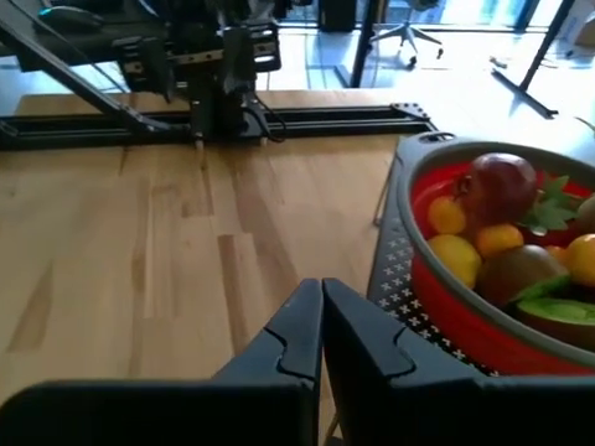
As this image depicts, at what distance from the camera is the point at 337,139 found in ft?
2.354

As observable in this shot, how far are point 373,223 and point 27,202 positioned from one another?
0.467 m

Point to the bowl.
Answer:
(466, 325)

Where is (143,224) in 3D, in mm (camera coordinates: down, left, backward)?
(2, 200, -514)

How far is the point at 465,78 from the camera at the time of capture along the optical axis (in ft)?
10.337

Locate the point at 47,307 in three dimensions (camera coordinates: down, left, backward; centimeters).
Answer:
(8.9, 26.3, -41.3)

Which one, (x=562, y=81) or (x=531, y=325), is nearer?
(x=531, y=325)

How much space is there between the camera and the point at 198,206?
552mm

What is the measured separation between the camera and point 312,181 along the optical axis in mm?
622

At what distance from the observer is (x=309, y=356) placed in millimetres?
64

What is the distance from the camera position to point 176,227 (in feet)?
1.704

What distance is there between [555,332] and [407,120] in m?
0.602

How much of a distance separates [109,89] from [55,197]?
32.3 cm

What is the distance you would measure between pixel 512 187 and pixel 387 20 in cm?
374.8

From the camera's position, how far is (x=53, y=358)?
1.230 feet

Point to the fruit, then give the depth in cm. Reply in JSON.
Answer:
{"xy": [528, 268], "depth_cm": 23.9}

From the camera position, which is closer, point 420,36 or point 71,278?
point 71,278

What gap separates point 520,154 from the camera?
32.5 centimetres
